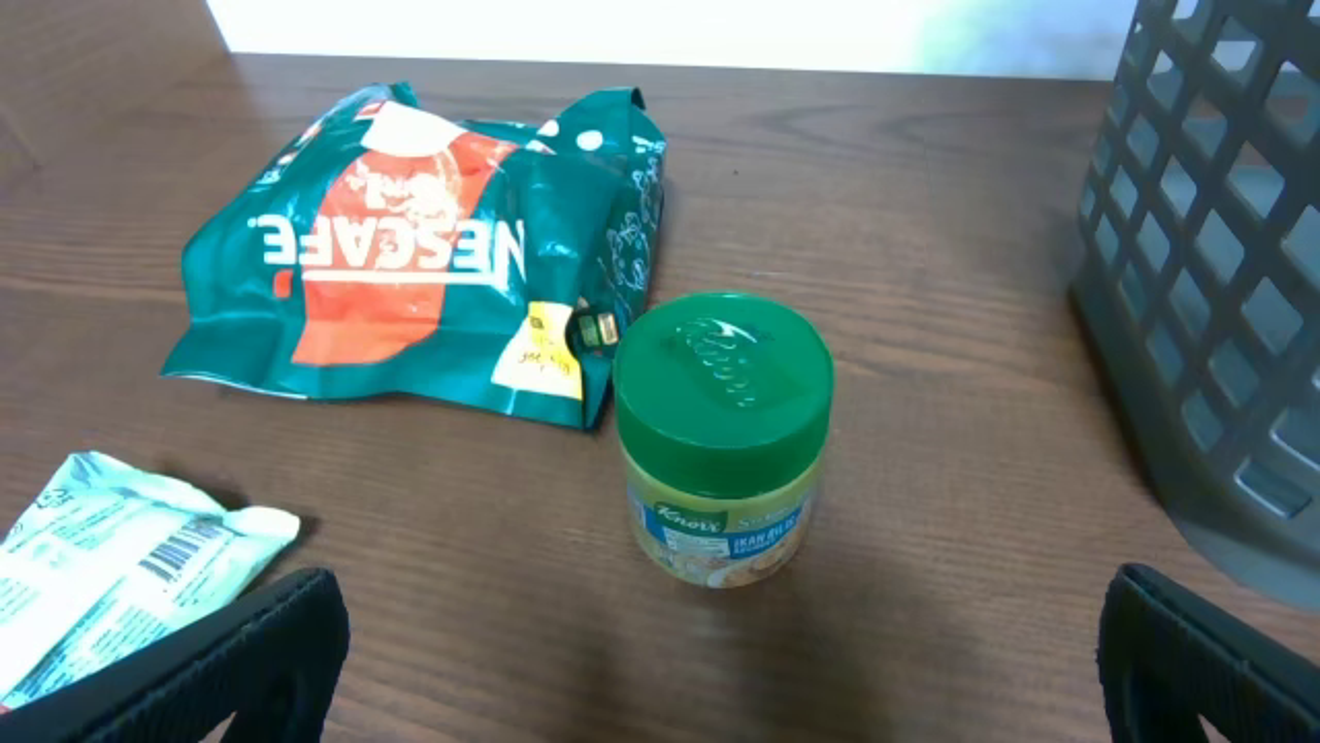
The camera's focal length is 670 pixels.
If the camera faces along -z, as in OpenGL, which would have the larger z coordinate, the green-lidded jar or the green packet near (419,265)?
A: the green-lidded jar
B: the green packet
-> A: the green-lidded jar
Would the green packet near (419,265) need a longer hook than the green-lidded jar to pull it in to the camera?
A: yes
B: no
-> A: yes
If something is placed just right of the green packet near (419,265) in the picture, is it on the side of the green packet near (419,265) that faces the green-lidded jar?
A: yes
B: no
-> A: yes
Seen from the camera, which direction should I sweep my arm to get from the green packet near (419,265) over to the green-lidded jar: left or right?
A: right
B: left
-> A: right
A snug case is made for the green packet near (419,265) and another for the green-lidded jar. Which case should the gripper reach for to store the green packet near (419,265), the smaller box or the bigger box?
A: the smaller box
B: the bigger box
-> B: the bigger box
